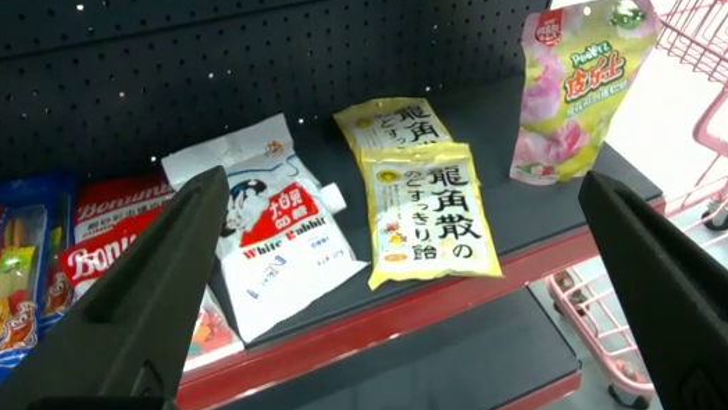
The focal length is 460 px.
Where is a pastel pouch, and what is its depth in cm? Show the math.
Pixel: (588, 39)
Edges: (578, 175), (593, 2)
Span in pixels = √((593 − 578)² + (175 − 2)²) = 174 px
True span ≈ 19.1 cm
Depth = focal length × true span / span in pixels = 460 × 19.1 / 174 = 50.5 cm
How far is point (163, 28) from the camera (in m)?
0.473
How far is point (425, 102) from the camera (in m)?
0.631
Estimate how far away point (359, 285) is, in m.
0.448
